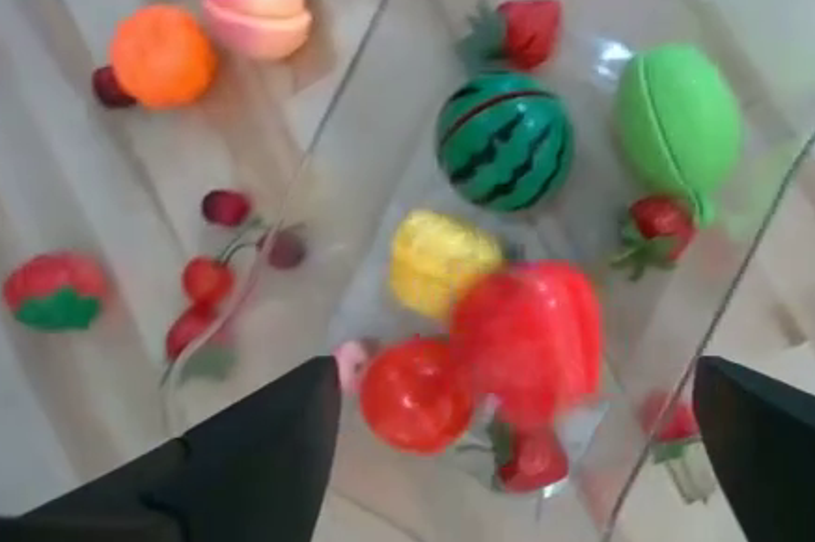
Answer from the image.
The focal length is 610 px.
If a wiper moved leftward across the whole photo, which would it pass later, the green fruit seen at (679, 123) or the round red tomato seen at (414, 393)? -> The round red tomato.
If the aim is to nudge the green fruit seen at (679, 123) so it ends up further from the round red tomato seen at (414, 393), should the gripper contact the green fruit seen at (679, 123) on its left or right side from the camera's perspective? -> Left.
